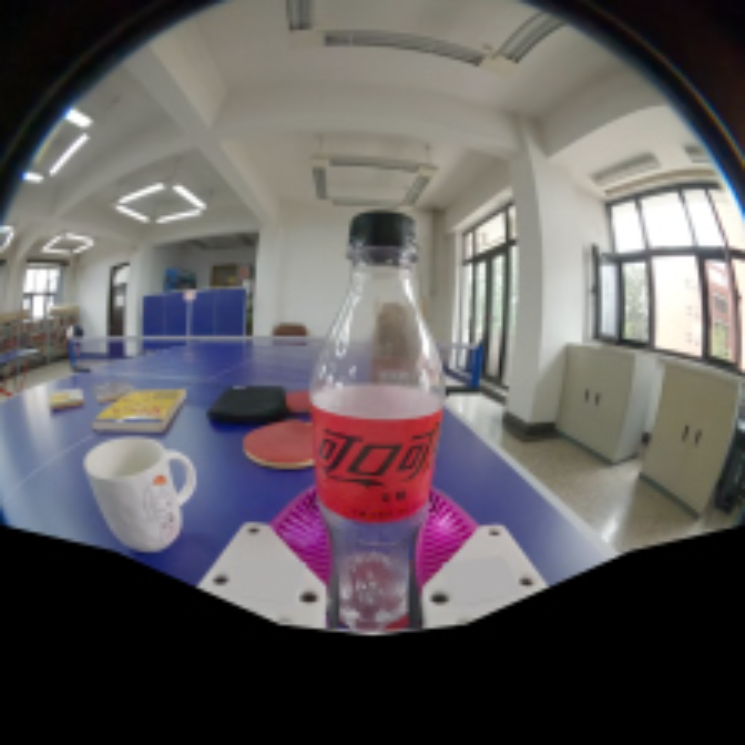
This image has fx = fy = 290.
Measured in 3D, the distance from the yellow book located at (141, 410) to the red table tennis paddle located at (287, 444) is 0.34 m.
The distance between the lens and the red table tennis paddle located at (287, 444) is 0.41 m.
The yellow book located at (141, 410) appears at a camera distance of 0.44 m.
